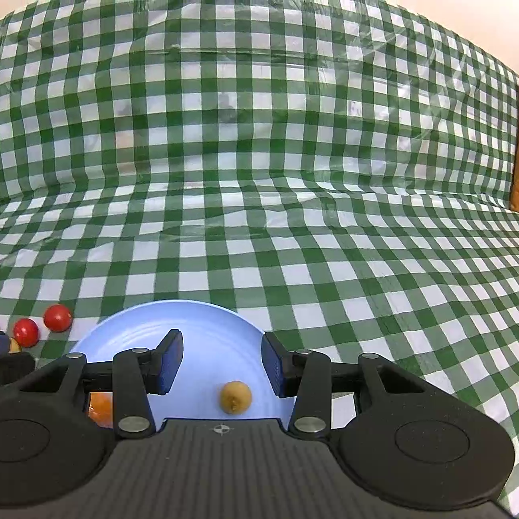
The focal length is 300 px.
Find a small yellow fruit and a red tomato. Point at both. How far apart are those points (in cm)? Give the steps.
Small yellow fruit: at (235, 393), depth ~ 22.0 cm
Red tomato: at (57, 317), depth ~ 28.5 cm
Gap in the image plane ~ 19.4 cm
Depth gap = 28.5 - 22.0 = 6.5 cm
Total distance = sqrt(gap in the image plane**2 + depth gap**2) = sqrt(19.4**2 + 6.5**2) = 20.5 cm
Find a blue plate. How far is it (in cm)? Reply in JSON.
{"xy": [221, 345], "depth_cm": 27.6}
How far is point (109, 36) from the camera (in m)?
0.38
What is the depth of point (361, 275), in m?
0.36
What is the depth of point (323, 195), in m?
0.48
